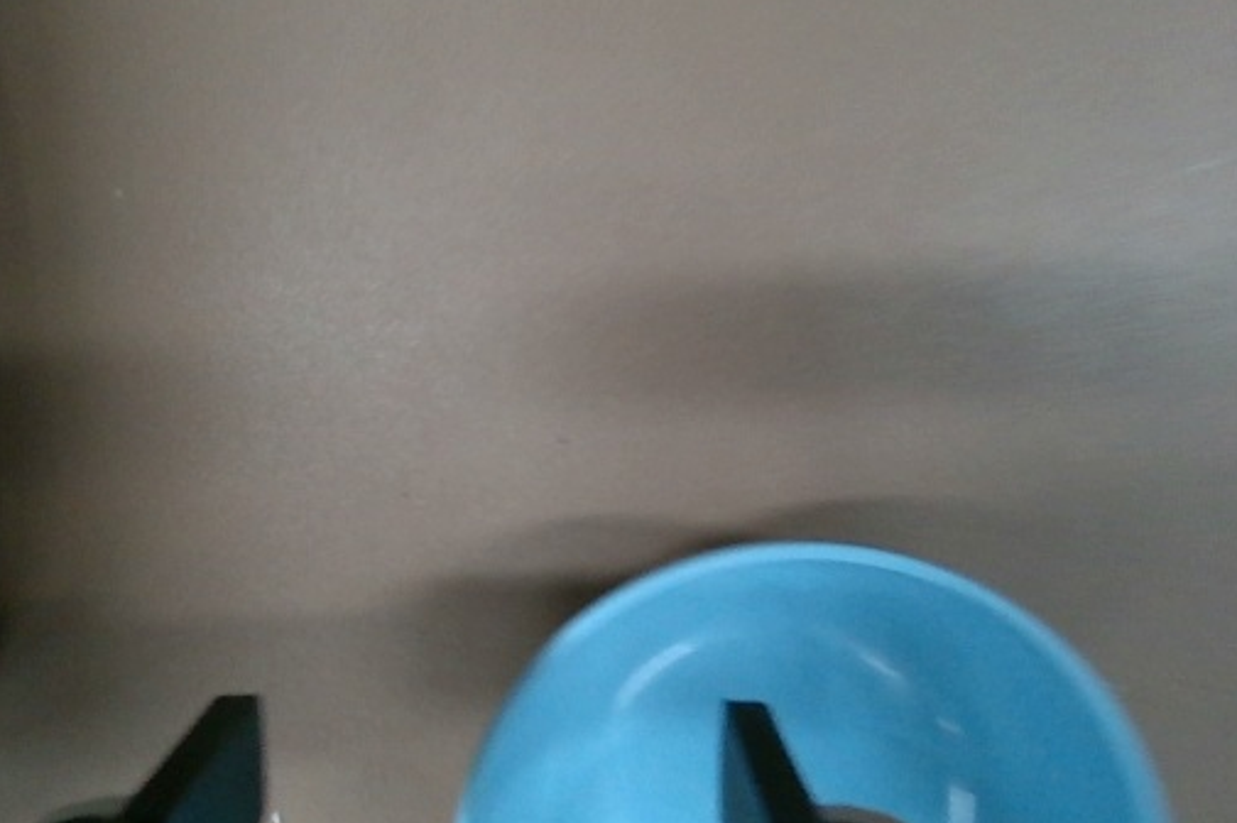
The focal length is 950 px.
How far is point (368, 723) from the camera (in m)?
0.238
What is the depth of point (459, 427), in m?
0.230
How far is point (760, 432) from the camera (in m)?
0.226
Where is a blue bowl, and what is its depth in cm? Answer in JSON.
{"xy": [929, 706], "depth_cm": 21.2}
